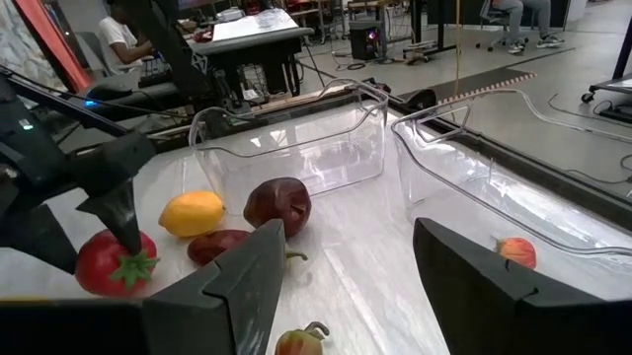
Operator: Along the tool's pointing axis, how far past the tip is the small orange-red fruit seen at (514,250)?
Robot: 15 centimetres
